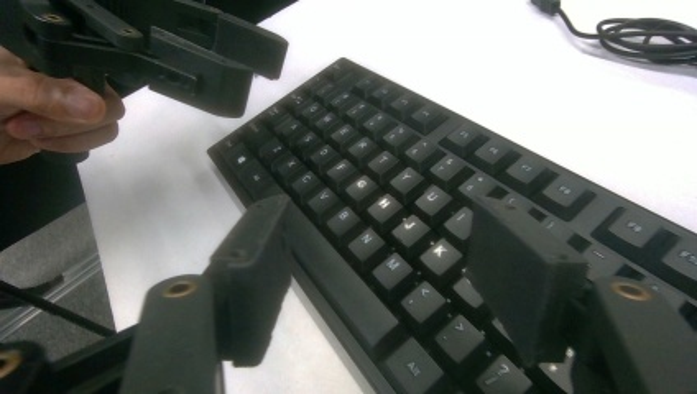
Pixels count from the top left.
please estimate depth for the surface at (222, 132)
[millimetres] Approximately 290 millimetres
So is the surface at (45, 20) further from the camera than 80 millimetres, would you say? Yes
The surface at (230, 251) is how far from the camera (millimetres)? Approximately 71 millimetres
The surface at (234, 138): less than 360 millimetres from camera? Yes
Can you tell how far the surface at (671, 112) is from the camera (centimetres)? Approximately 19.2 centimetres
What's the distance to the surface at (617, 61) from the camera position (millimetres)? Approximately 227 millimetres
